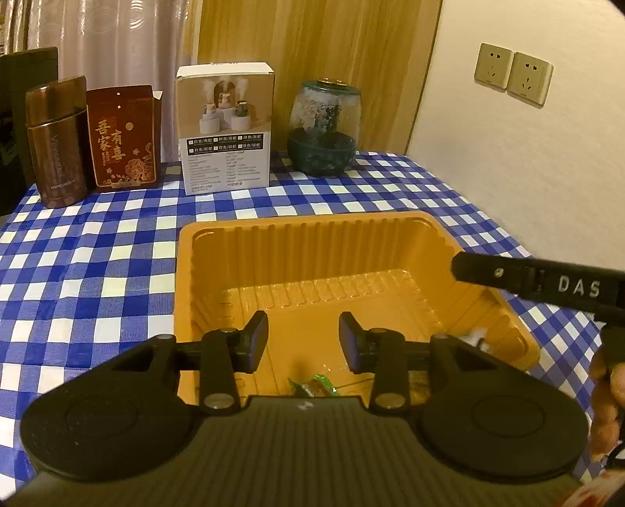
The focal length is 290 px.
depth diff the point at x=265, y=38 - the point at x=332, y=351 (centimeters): 17.1
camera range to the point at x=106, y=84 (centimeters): 91.8
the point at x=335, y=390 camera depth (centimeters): 20.9
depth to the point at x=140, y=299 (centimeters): 25.0
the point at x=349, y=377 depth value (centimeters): 22.3
